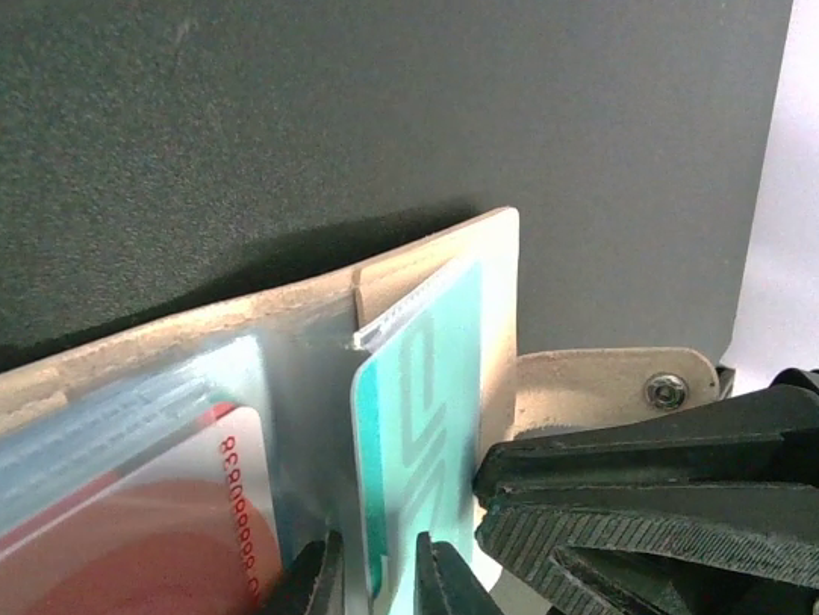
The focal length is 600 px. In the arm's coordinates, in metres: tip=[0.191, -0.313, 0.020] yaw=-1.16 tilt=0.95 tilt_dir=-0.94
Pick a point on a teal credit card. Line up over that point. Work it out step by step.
Teal credit card: at (415, 388)
Going straight down, the gripper lands at: (379, 572)
Gap right in the picture ≈ 0.009 m
Gap up in the picture ≈ 0.029 m
Picture right, in the arm's axes = (cos(yaw), sin(yaw)) = (cos(-1.16), sin(-1.16)) = (0.399, -0.917)
Picture up, in the arm's axes = (-sin(yaw), cos(yaw)) = (0.917, 0.399)
Move = gap right × picture right + gap up × picture up = 0.009 × (0.399, -0.917) + 0.029 × (0.917, 0.399) = (0.030, 0.003) m
Target = tip + move = (0.191, -0.313) + (0.030, 0.003) = (0.221, -0.310) m
Distance to move = √(0.030² + 0.003²) = 0.030 m
Lined up to begin with (within 0.02 m)? 0.030 ≥ 0.02, so no
